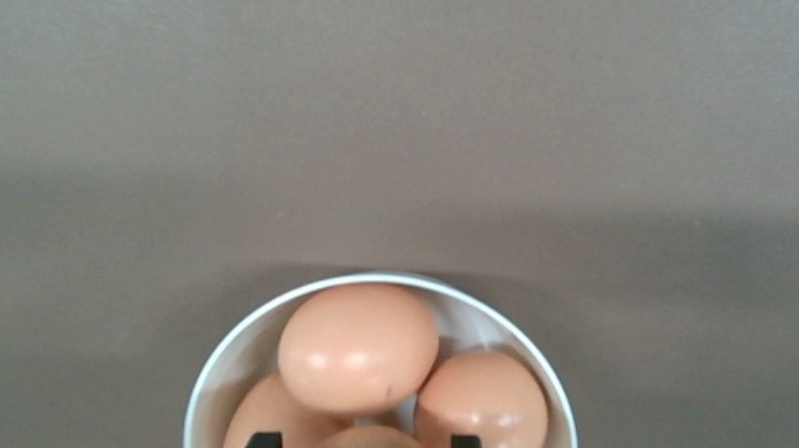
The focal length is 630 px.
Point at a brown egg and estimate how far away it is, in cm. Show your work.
Pixel: (361, 342)
Edges: (279, 349), (437, 349)
Apparent size = 437 - 279 = 158 px
Physical size: about 4.8 cm
Depth = focal length * physical size / apparent size = 630 * 4.8 / 158 = 19.1 cm
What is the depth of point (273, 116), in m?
0.215
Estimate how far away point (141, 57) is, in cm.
21.3
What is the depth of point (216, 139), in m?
0.218
